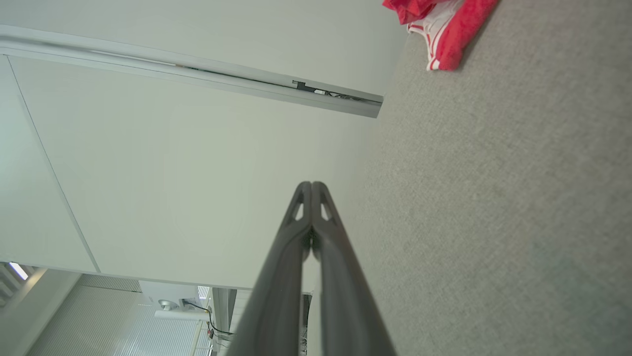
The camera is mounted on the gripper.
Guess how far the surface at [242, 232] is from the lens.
Around 98.9cm.
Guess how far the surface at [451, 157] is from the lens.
Around 19.6cm.
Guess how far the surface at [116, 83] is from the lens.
Around 64.1cm.
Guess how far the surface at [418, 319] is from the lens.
Around 20.8cm.
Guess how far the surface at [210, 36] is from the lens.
Around 59.3cm.
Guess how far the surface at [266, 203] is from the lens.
Around 90.0cm.
